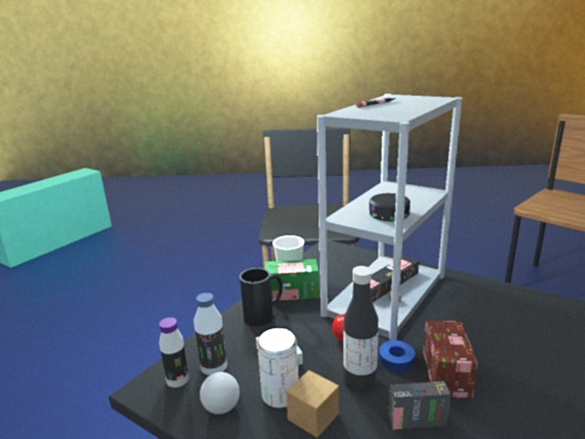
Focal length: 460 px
**Question:** What's the z-distance of the cube at (x=313, y=402) from the camera?
a) 39.7 inches
b) 28.2 inches
**Answer:** b

**Question:** How much distance separates the camera from the box at (x=385, y=276)?
a) 62.9 inches
b) 42.5 inches
**Answer:** b

**Question:** distance from camera to the bottle at (x=173, y=353)?
a) 7.0 inches
b) 15.0 inches
c) 32.2 inches
**Answer:** c

**Question:** Where along the depth axis is the spot at (x=549, y=356), counting from the camera?
a) 54.1 inches
b) 34.7 inches
c) 22.3 inches
**Answer:** b

